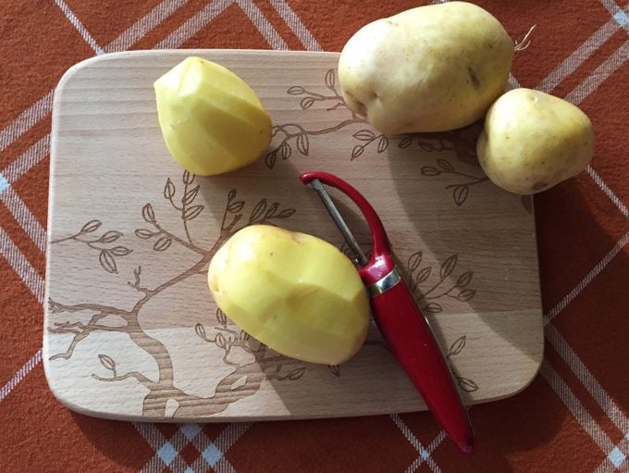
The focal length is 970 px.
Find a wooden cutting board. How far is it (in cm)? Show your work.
Location: (184, 217)
Edges: (51, 231), (536, 276)
Size in pixels = √((536 - 51)² + (276 - 231)²) = 487 px
True size ≈ 29.3 cm
Distance = focal length · true size / size in pixels = 970 · 29.3 / 487 = 58.4 cm
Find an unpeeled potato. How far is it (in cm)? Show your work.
Location: (534, 142)
Edges: (476, 150), (593, 132)
Size in pixels = √((593 - 476)² + (150 - 132)²) = 118 px
True size ≈ 6.8 cm
Distance = focal length · true size / size in pixels = 970 · 6.8 / 118 = 55.9 cm
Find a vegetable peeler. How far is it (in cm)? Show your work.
Location: (400, 316)
Edges: (319, 171), (469, 452)
Size in pixels = √((469 - 319)² + (452 - 171)²) = 319 px
True size ≈ 18.4 cm
Distance = focal length · true size / size in pixels = 970 · 18.4 / 319 = 55.9 cm
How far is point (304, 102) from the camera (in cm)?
59.6
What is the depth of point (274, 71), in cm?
59.3
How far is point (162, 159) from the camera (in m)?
0.582
